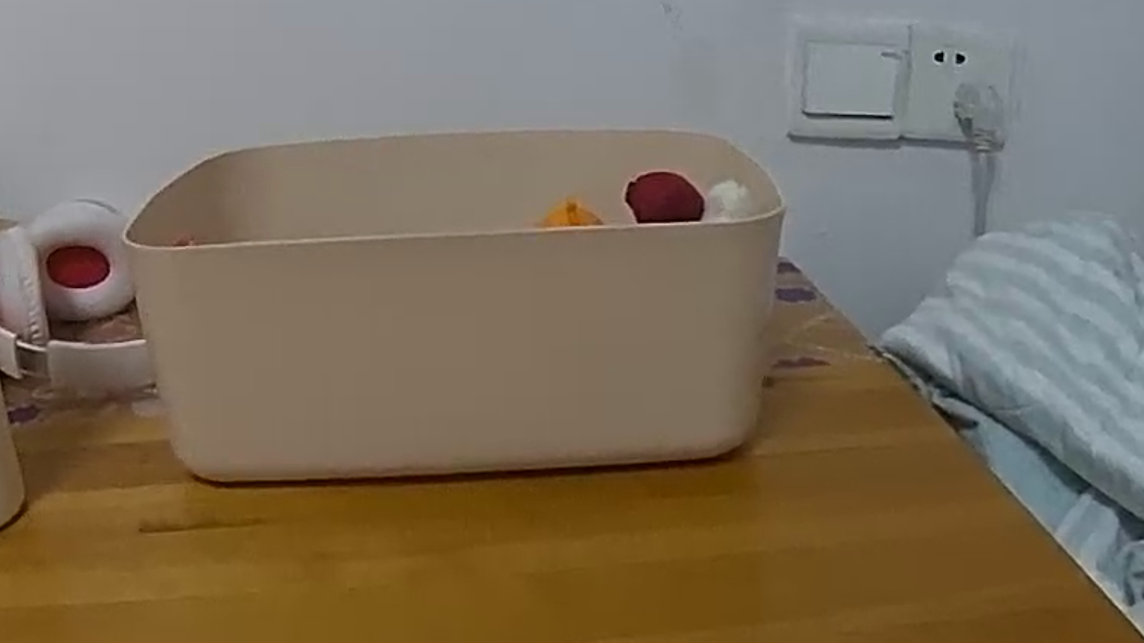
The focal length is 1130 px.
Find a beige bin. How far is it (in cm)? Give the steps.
Position in the image: (370, 304)
Edges: (142, 315), (771, 291)
Apparent span = √((771 - 142)² + (315 - 291)²) = 629 px
Actual span ≈ 26.5 cm
Distance = focal length × actual span / apparent span = 1130 × 26.5 / 629 = 47.6 cm
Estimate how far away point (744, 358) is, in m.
0.488
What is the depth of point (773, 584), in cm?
43.0
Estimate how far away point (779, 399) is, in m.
0.587
